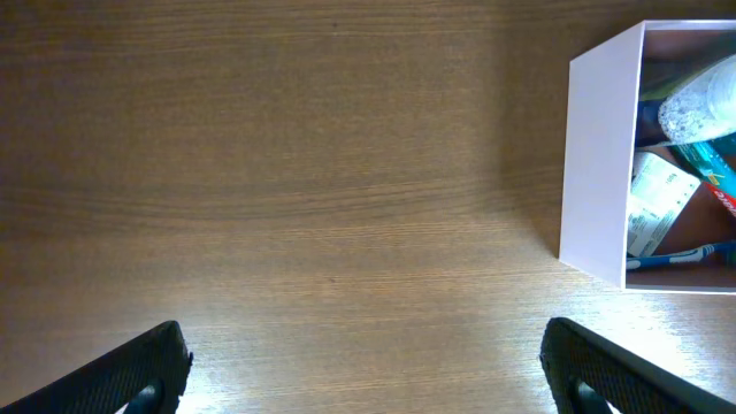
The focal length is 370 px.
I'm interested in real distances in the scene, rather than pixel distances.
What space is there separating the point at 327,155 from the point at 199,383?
26.6 centimetres

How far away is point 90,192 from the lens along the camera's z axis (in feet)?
1.197

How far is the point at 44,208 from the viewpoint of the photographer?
14.45 inches

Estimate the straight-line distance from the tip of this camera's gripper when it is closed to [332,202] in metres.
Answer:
0.271

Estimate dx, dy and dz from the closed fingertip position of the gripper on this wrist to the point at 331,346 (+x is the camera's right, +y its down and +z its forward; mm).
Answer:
(-38, 105, 278)

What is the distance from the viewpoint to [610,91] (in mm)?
285

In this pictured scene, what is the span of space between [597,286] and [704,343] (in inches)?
4.83

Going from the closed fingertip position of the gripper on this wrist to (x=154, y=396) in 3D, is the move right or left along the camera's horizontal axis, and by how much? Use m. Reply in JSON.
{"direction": "left", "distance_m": 0.047}

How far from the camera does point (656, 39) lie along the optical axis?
28.4 centimetres

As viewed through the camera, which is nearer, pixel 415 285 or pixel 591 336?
pixel 591 336

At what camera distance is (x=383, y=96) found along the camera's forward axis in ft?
1.154

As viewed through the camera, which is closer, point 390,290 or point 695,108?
point 695,108

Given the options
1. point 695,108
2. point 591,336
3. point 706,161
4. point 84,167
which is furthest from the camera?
point 84,167

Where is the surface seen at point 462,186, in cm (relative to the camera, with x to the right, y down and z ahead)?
(8.9, -2.0, 35.8)

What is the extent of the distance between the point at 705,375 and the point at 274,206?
0.460 meters

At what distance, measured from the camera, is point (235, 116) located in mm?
356

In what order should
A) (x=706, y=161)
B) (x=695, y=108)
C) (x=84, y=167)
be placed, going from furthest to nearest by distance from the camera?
1. (x=84, y=167)
2. (x=706, y=161)
3. (x=695, y=108)

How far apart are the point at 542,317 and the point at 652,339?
4.46 inches

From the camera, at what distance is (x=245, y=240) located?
366mm

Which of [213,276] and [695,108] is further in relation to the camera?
[213,276]

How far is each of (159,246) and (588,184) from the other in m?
0.401

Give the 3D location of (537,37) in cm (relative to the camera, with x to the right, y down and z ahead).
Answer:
(15.6, -15.9, 34.4)

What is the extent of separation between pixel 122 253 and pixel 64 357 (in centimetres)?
12.6

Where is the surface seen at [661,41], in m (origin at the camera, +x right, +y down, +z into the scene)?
(0.226, -0.128, 0.286)

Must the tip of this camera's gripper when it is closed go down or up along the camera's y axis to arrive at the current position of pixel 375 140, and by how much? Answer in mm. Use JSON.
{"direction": "up", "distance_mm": 97}

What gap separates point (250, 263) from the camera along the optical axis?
36.8 centimetres

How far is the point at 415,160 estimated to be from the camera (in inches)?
14.02
